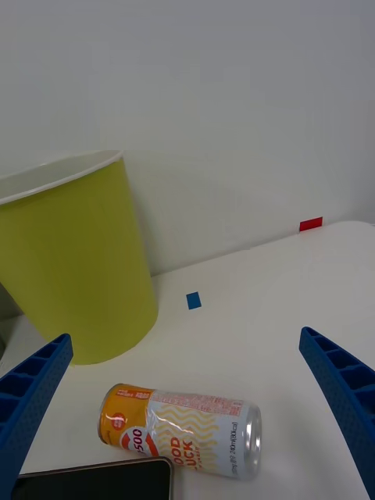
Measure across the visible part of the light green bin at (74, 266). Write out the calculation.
Actual span: about 28.6 cm
Edges: (49, 162), (94, 363)
Apparent span = sqrt((94 - 49)^2 + (363 - 162)^2) = 206 px
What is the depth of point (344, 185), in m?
0.537
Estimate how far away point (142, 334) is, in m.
0.409
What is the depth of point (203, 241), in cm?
53.7
